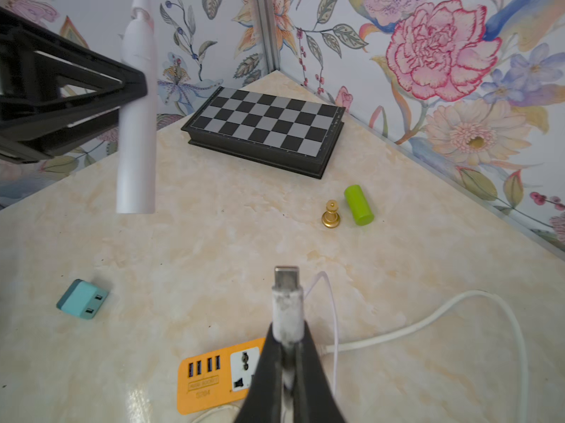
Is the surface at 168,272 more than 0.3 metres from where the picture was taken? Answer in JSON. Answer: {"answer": true}
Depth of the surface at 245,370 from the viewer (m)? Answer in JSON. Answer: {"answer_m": 0.269}
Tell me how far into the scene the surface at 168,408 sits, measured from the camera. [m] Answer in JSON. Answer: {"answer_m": 0.286}
